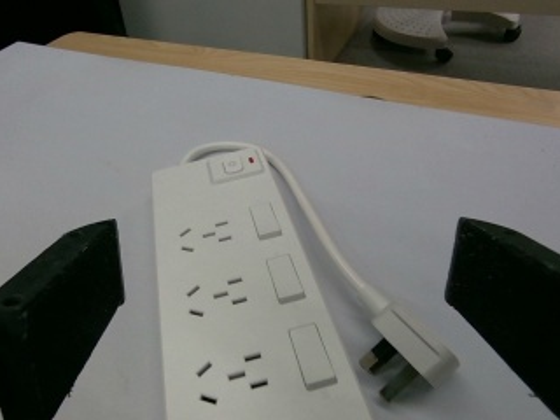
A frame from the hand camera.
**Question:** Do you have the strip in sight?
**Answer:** yes

